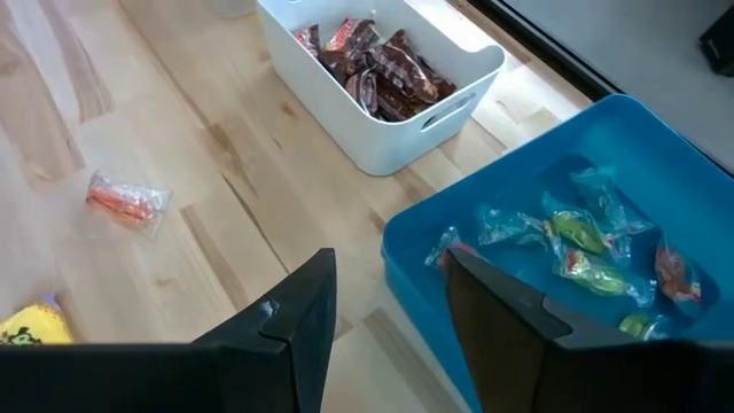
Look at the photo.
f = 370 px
* **the blue bin at [673, 185] left-right relation to gripper:** right
* **fingertip-to-white bin at [383, 145] distance (mm):** 181
* **the blue bin at [673, 185] offset from the fingertips along pointing direction (mm):** 197
